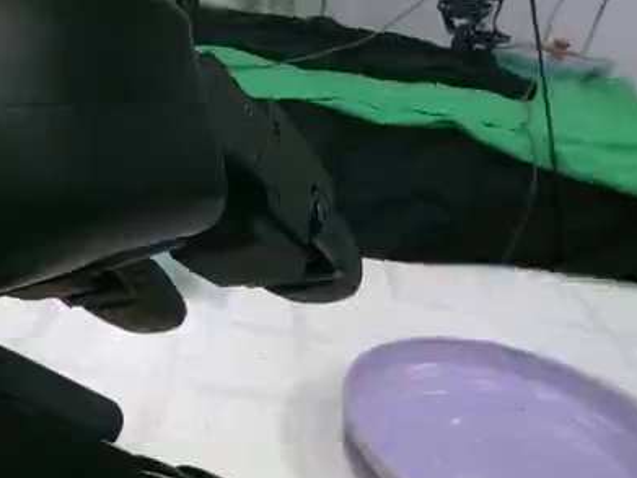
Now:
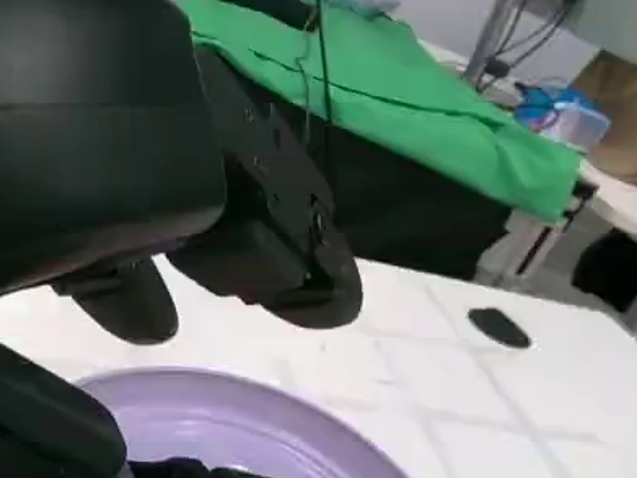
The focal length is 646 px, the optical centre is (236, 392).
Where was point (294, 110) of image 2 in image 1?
[520, 164]
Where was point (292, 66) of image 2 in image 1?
[518, 129]
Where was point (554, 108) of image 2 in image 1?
out of view
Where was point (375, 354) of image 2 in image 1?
[614, 349]
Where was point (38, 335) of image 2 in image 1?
[345, 330]
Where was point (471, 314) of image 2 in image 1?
out of view
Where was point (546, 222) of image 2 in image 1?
out of view
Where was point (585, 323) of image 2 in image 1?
out of view
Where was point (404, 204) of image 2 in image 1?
[634, 237]
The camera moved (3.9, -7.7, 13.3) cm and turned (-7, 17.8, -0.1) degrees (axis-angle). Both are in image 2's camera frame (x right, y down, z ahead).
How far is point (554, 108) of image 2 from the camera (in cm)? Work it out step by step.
Same point in image 1: out of view, so can't triangulate
Depth by eye ≈ 101.1 cm
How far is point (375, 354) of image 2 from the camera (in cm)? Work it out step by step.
Same point in image 1: (614, 349)
Lens distortion: small
With the camera's turn undone = (614, 349) rotated by (7, -17.8, 0.1) degrees = (383, 278)
Parallax in y = 278 − 354 = -76 px
Pixels from centre = 278 − 392 = -114 px
Depth = (focal length × move down − pixels from centre × move ahead) / parallax = (646 × (-7.7) − (-114) × 13.3) / (-76) = (-4974.2 − (-1516.2)) / (-76) = -3458 / (-76) = 45.5 cm
